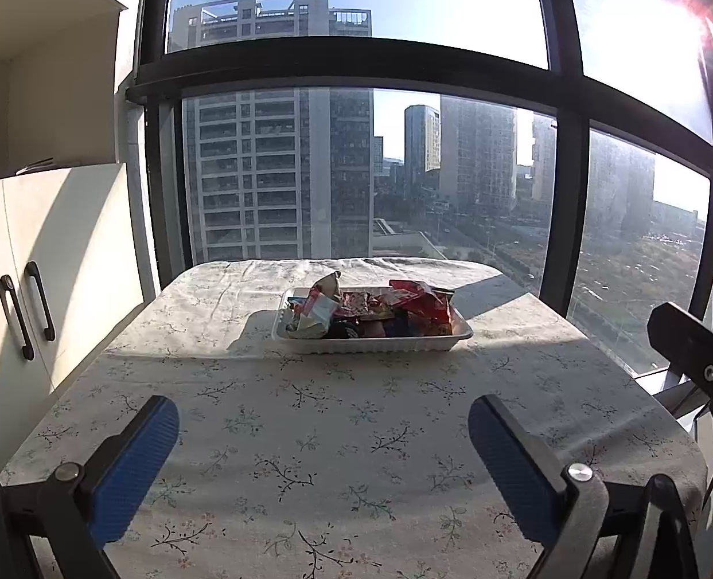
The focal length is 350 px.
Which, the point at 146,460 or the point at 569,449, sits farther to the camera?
the point at 569,449

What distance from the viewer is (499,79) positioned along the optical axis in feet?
2.379

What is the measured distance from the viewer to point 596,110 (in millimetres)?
763

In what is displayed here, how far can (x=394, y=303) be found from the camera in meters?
0.508

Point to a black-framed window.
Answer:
(350, 64)

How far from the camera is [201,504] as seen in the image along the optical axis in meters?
0.230

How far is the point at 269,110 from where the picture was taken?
80.4 cm

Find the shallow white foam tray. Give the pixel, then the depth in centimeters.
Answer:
(373, 343), 45.8 centimeters

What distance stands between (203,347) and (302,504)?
11.87 inches

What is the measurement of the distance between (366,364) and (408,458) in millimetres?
168

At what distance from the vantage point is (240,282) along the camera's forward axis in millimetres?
733

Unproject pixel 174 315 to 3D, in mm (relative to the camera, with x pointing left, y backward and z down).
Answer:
(323, -568, 45)

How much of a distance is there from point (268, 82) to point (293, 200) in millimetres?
315

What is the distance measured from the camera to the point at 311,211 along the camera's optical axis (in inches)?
35.58

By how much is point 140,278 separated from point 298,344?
22.06 inches

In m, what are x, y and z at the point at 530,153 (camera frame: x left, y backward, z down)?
(-0.516, -0.888, -0.395)

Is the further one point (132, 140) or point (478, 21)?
point (478, 21)

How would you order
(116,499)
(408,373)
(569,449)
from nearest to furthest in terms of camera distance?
(116,499) → (569,449) → (408,373)

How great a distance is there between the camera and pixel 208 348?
466mm
